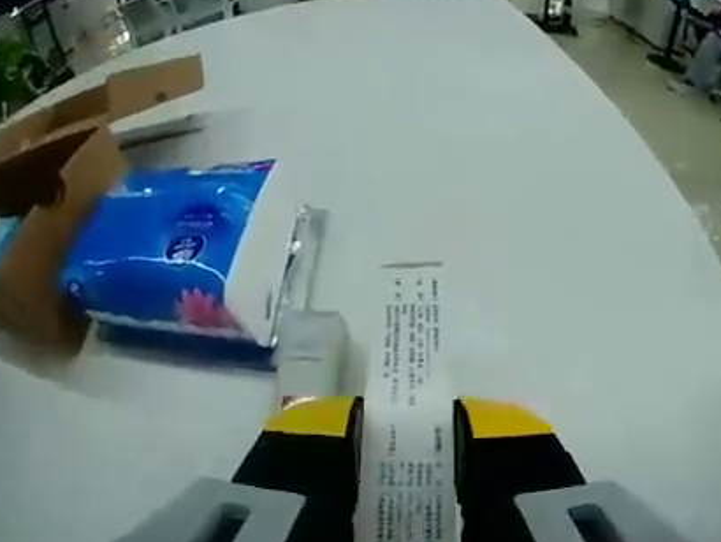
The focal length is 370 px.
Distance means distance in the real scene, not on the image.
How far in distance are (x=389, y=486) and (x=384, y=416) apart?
2.1 cm

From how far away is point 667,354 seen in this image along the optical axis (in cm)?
15.8

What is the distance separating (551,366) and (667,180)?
0.718ft

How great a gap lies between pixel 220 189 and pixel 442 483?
6.64 inches

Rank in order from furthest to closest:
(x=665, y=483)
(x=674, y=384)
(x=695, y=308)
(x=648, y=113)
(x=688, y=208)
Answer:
(x=648, y=113) > (x=688, y=208) > (x=695, y=308) > (x=674, y=384) > (x=665, y=483)

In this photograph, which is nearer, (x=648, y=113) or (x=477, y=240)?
(x=477, y=240)

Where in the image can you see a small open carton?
[43, 199]

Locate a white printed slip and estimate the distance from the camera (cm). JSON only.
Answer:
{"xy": [412, 421], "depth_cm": 9.7}

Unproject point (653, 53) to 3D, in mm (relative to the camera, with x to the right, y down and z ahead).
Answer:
(2452, -1782, 1985)

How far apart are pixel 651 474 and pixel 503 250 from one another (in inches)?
6.50

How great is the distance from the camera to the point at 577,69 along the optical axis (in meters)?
0.371

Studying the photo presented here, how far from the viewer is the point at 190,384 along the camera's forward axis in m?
0.198

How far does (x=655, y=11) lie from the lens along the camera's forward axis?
1822mm

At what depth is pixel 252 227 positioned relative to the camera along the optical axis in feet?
0.573

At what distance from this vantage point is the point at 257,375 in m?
0.197

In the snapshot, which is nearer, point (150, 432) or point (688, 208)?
point (150, 432)

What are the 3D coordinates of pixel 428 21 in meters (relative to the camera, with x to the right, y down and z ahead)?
(0.109, -0.424, 0.525)

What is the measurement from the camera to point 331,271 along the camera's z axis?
0.232 meters

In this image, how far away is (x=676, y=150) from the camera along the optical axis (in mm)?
1341
